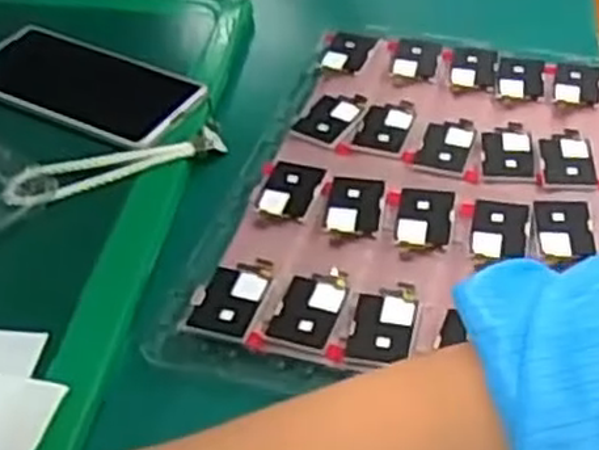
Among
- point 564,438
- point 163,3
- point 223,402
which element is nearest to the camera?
point 564,438

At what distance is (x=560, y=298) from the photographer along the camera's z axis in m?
0.301

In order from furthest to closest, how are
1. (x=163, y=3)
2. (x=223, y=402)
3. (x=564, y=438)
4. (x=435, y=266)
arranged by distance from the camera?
(x=163, y=3) → (x=435, y=266) → (x=223, y=402) → (x=564, y=438)

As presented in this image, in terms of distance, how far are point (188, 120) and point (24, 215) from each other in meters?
0.125

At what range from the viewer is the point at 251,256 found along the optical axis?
0.530 m

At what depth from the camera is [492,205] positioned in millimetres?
549

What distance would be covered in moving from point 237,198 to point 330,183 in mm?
60

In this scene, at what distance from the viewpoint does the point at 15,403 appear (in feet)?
1.532

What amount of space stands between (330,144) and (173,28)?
0.629 ft

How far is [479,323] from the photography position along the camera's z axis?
1.034ft

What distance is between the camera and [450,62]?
2.203 ft

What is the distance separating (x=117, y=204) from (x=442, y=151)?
0.686 ft

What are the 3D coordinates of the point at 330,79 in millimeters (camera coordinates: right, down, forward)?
(24, -105, 649)

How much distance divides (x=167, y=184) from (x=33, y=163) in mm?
80

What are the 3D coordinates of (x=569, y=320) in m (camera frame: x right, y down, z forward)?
(0.089, 0.032, 0.291)

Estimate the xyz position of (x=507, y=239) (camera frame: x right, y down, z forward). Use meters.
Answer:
(0.126, 0.009, 0.534)

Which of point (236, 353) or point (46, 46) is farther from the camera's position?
point (46, 46)

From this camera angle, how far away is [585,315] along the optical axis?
11.38 inches

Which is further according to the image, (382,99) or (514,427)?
(382,99)

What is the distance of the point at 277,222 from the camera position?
21.78 inches

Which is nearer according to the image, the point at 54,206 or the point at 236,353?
the point at 236,353

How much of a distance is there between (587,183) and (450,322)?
147 mm

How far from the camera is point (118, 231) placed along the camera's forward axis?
55.4 cm
